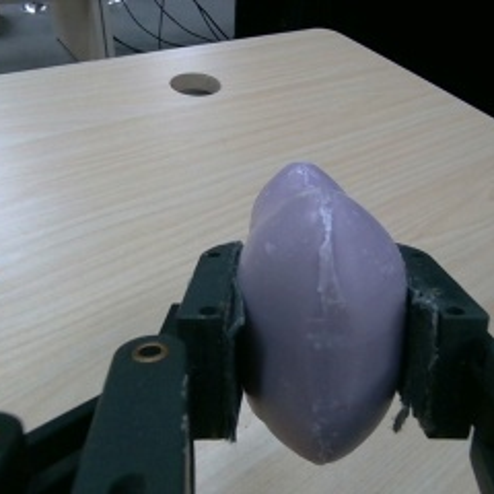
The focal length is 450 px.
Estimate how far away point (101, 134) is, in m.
0.369
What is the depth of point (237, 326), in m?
0.079
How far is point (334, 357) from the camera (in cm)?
7.1
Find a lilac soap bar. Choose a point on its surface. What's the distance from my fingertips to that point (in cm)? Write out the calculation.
Where the fingertips would meet: pixel (314, 276), depth ~ 11.4 cm
Lilac soap bar: pixel (322, 272), depth ~ 7.1 cm
Forward = object depth - fingertip depth = 7.1 - 11.4 = -4.3 cm
Right of the fingertips ~ -0.2 cm
Down from the fingertips ~ -0.3 cm
Distance = sqrt(forward**2 + right**2 + down**2) = sqrt((-4.3)**2 + (-0.2)**2 + (-0.3)**2) = 4.3 cm
